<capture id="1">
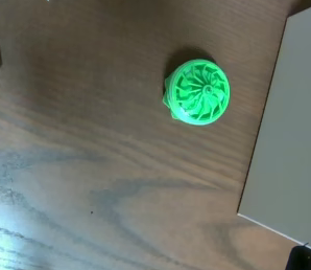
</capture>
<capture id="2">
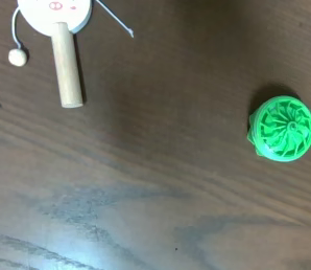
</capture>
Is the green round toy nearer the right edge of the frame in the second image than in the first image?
yes
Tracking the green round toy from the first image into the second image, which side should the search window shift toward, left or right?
right
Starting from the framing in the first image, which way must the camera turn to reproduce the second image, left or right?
left
